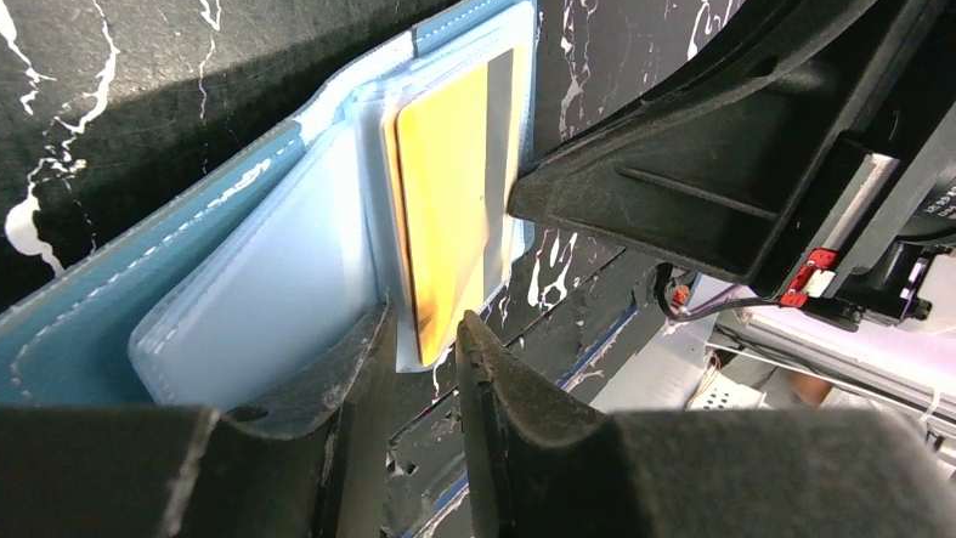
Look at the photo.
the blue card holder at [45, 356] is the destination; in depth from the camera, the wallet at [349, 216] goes closer
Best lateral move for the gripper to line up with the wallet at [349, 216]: left.
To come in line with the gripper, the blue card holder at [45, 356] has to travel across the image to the right.
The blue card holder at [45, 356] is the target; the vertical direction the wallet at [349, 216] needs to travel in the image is down.
